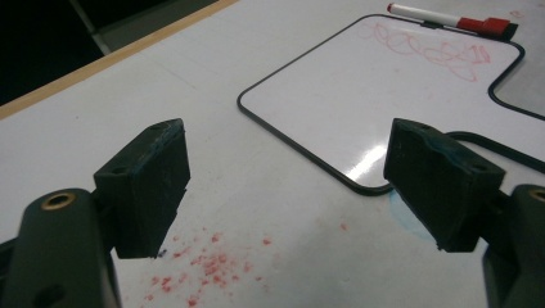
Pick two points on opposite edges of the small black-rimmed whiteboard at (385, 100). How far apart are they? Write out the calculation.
Actual size: about 18.8 cm
Endpoints: (263, 125), (502, 78)
Size in the image = sqrt((502 - 263)^2 + (125 - 78)^2) = 244 px
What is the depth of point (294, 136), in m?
0.21
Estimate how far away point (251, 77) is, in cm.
28.5
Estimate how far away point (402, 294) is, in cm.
13.4
